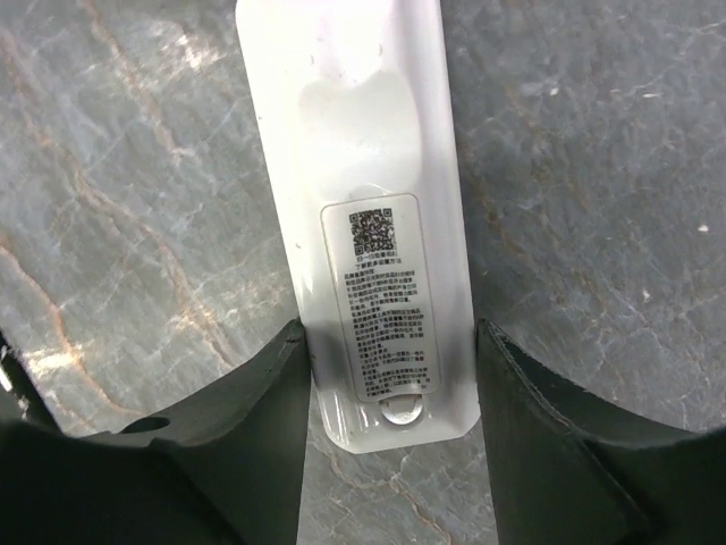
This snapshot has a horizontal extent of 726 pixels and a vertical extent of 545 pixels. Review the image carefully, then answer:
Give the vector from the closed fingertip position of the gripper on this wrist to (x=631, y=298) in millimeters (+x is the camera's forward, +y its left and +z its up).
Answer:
(0, -75, 9)

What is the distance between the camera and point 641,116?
5.25 inches

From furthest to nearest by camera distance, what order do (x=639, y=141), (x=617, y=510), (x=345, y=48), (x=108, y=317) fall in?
(x=108, y=317) → (x=639, y=141) → (x=345, y=48) → (x=617, y=510)

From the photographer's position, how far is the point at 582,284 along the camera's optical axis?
0.148m

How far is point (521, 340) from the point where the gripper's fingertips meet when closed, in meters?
0.041

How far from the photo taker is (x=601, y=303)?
0.150 m

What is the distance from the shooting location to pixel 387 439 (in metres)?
0.141

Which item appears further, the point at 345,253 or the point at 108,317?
the point at 108,317

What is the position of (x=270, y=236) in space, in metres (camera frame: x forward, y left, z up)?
(0.149, 0.027, 0.011)

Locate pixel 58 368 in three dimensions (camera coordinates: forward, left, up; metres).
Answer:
(0.165, 0.097, -0.031)

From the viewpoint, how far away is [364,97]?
0.114m

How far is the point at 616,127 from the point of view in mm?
134

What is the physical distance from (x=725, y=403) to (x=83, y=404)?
0.713 feet

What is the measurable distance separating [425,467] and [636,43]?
0.147m

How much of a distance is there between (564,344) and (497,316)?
0.025 m

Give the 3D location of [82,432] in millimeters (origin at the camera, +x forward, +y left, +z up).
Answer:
(171, 94, -54)

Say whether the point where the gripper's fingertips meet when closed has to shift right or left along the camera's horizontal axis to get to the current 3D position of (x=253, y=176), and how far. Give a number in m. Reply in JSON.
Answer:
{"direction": "left", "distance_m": 0.042}

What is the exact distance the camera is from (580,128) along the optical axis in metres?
0.135

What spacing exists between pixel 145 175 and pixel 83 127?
0.020 metres

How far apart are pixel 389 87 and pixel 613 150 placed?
0.071 m

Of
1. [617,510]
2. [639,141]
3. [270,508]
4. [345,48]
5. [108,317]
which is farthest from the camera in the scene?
[108,317]

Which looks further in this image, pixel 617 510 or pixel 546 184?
pixel 546 184

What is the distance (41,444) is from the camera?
39mm

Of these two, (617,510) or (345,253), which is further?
(345,253)

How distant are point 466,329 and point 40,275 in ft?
0.423

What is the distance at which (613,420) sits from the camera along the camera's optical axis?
0.070 m

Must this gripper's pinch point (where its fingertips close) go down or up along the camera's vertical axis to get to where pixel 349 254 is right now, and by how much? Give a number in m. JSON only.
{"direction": "up", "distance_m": 0.022}
